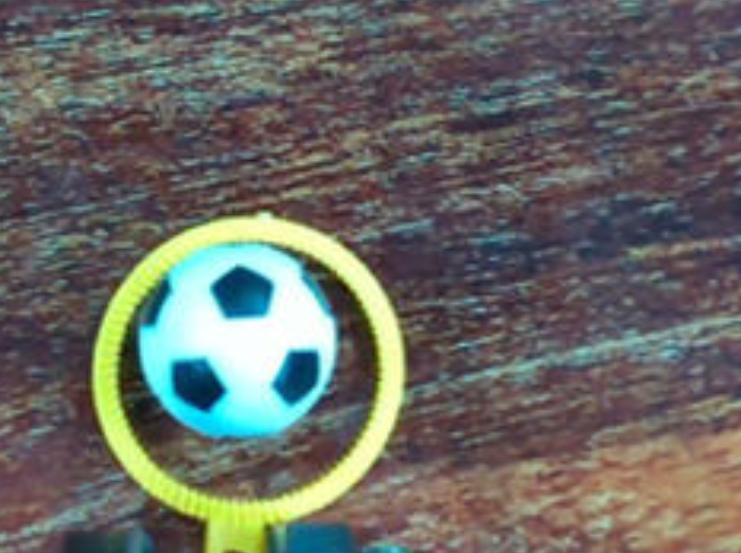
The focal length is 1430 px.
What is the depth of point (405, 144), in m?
0.273
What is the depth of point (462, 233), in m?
0.275
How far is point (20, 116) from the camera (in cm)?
26.8
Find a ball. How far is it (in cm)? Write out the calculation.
Pixel: (233, 319)
Edges: (138, 341), (335, 341)
Apparent size = 335 − 138 = 197 px
Actual size ≈ 3.4 cm
Depth = focal length × actual size / apparent size = 1430 × 3.4 / 197 = 24.7 cm
